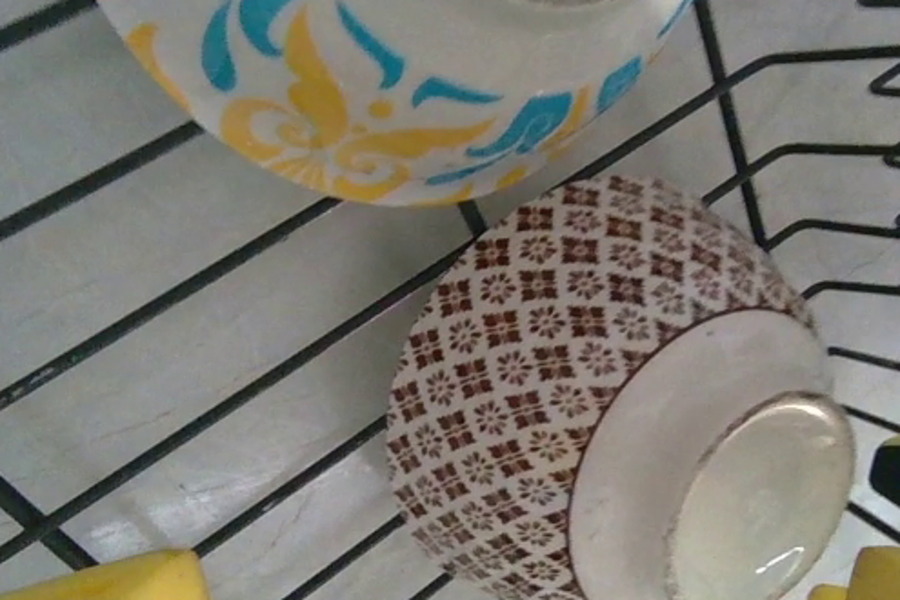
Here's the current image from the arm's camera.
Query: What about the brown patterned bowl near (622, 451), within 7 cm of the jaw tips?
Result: yes
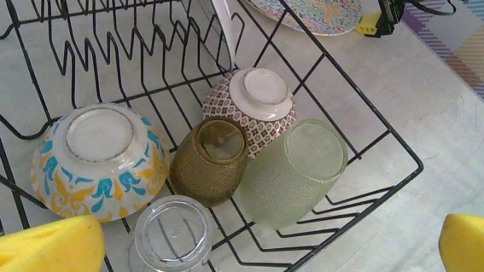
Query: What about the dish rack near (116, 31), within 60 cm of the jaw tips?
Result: yes
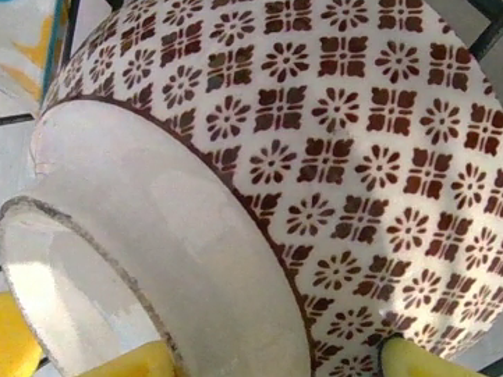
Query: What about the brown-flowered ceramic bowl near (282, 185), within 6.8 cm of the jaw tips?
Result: yes
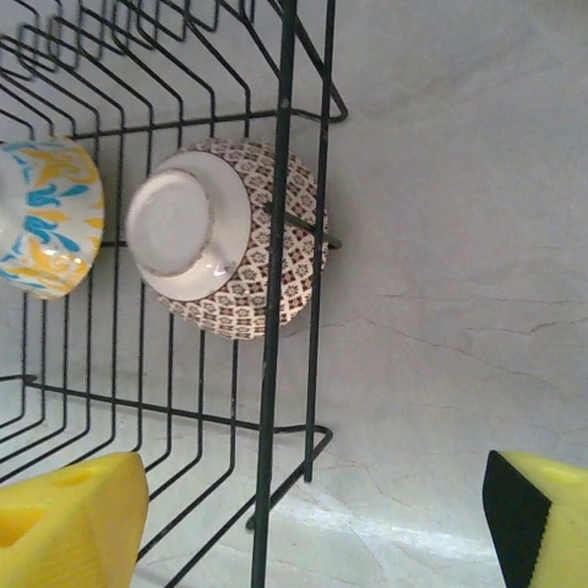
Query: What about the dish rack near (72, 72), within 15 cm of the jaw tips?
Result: no
